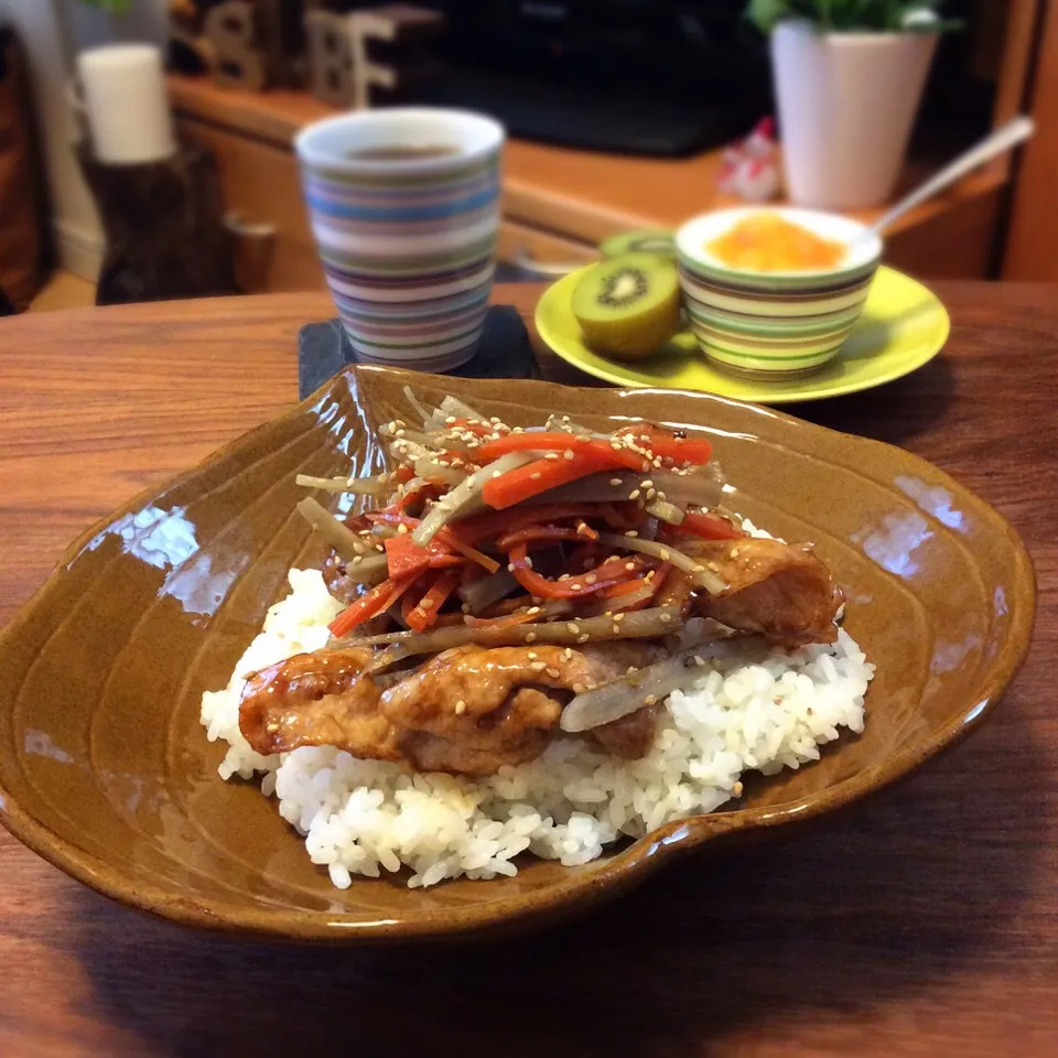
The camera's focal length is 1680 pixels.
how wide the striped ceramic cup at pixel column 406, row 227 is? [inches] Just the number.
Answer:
2.8
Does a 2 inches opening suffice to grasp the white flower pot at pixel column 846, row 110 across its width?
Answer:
no
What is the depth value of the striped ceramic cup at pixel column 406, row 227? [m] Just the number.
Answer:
0.645
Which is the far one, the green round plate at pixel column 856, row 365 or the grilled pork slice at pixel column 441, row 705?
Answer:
green round plate
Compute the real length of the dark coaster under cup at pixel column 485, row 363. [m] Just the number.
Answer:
0.096
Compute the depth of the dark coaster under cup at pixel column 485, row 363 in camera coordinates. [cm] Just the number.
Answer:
68.0
